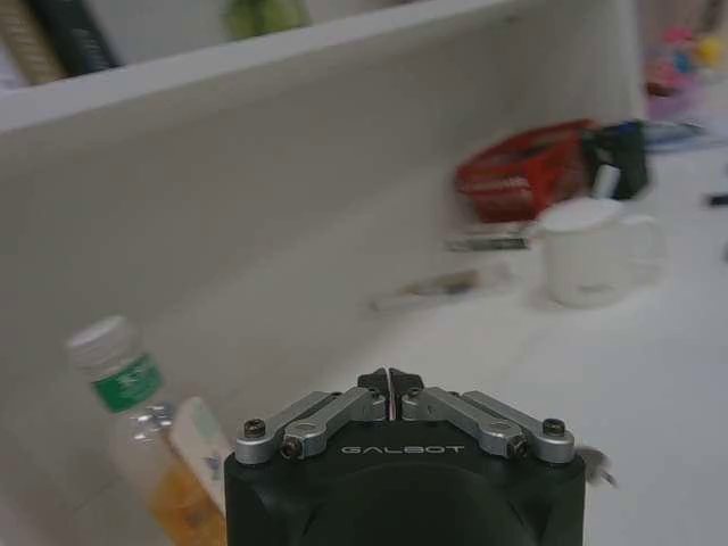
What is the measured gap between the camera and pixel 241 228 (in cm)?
55.7

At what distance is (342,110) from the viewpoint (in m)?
0.644

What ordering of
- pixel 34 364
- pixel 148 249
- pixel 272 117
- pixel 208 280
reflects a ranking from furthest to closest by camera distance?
pixel 272 117
pixel 208 280
pixel 148 249
pixel 34 364

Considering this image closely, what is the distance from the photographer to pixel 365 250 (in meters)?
0.677

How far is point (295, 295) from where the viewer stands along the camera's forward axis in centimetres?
60.4

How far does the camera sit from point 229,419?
1.751ft

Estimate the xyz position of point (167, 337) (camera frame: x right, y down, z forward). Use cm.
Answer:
(-22.7, 6.7, 50.5)

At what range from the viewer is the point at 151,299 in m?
0.494

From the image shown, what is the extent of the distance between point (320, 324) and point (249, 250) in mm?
143

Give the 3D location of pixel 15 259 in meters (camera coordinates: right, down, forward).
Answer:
(-0.336, -0.018, 0.421)

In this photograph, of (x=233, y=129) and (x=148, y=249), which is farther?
(x=233, y=129)

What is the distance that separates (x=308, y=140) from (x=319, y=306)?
0.230m

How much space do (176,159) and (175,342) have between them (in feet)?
0.689

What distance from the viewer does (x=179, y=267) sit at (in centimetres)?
51.1

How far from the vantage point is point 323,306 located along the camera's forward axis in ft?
2.070

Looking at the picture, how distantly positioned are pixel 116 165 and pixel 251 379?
291 mm

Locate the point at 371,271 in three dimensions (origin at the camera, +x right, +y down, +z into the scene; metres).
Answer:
(0.006, -0.011, 0.684)

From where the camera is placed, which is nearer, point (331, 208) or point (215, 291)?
point (215, 291)

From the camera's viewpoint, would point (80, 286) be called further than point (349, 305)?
No

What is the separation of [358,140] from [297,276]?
228mm

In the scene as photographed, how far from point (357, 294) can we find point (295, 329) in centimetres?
11.3

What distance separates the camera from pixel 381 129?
691 millimetres

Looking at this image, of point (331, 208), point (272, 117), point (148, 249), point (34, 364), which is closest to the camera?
point (34, 364)
